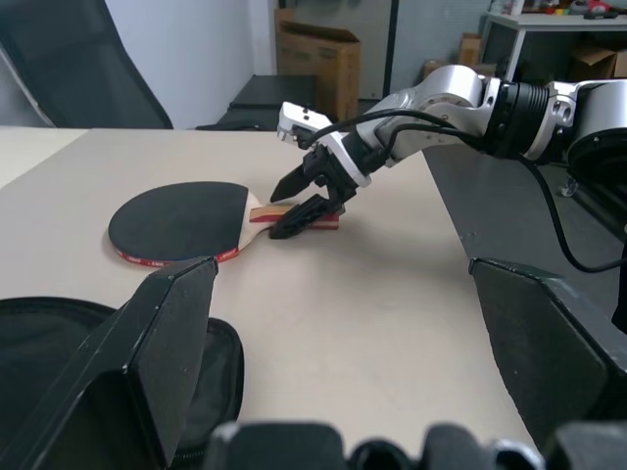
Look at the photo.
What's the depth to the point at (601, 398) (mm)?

60mm

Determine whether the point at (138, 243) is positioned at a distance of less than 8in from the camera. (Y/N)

N

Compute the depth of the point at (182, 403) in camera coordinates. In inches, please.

3.0in

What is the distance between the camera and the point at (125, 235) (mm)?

402mm

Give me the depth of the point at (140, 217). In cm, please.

42.9cm

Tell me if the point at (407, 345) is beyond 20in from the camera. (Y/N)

N

